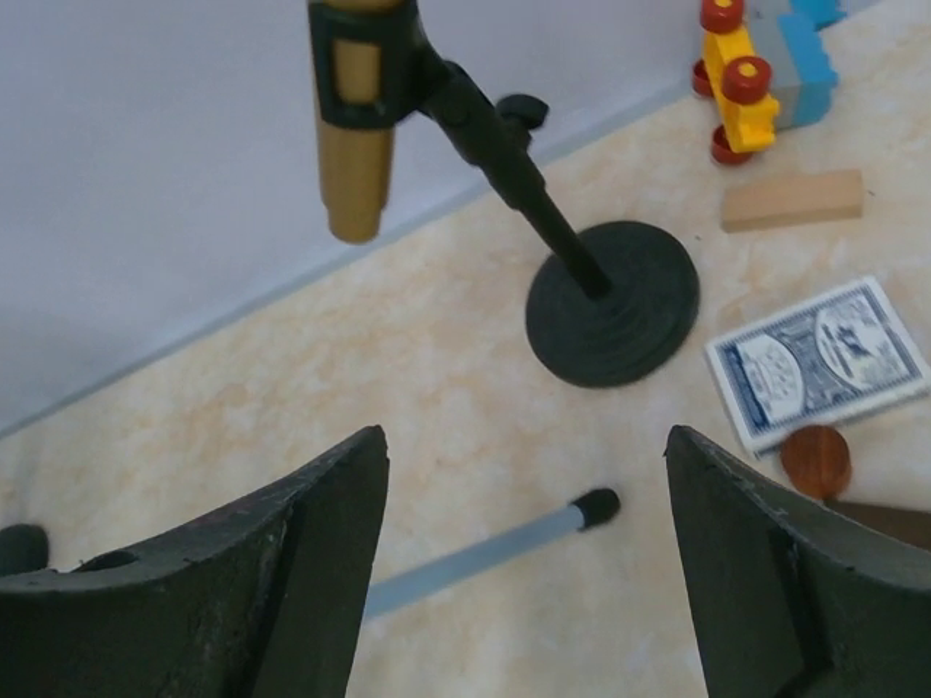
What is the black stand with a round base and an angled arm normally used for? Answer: It is used to hold something up in position.
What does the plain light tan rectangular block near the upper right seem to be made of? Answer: Wood
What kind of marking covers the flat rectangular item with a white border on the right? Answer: Ornate blue-and-white printed design
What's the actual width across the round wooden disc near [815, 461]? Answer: About 1.1 inches
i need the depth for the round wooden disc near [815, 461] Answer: About 11.0 inches
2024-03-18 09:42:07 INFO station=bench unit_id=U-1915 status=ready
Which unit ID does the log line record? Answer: U-1915
